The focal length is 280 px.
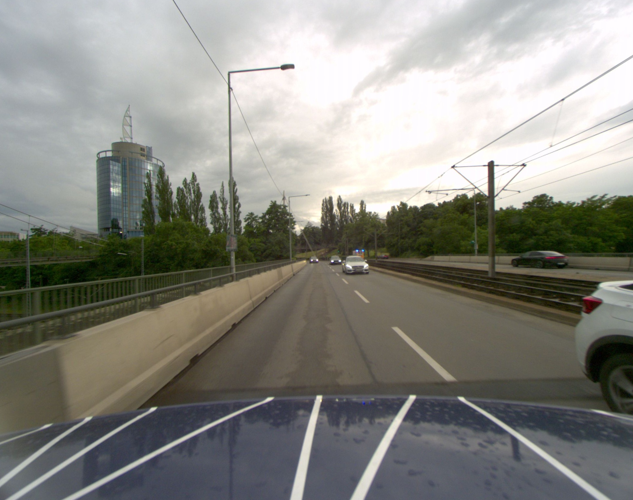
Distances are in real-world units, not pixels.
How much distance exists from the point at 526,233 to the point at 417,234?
27.1 meters

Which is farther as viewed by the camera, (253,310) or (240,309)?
(253,310)

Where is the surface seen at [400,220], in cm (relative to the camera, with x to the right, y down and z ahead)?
(2312, -797, 7510)

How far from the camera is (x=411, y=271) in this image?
24.0m

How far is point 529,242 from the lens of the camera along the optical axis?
148 ft

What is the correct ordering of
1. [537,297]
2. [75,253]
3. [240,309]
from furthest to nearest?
[75,253] > [240,309] > [537,297]

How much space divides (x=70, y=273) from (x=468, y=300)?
70950 millimetres

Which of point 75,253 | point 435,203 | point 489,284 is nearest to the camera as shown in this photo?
point 489,284

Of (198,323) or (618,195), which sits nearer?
(198,323)

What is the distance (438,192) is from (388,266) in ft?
60.7

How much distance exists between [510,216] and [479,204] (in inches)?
1019

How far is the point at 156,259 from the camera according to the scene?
173 ft

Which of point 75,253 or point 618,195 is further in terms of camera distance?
point 75,253

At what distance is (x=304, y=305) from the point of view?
914cm

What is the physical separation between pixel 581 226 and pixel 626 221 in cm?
837

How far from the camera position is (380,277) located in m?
18.8

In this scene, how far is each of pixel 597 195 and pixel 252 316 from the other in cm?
6275

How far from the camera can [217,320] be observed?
18.1 feet

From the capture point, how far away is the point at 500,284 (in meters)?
13.7

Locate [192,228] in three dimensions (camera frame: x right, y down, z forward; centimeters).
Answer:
(-2544, -433, 5716)

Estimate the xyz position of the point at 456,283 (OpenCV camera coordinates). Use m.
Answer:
(7.65, 1.82, 14.92)

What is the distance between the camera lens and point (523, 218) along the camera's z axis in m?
47.4

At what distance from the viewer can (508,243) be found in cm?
4884
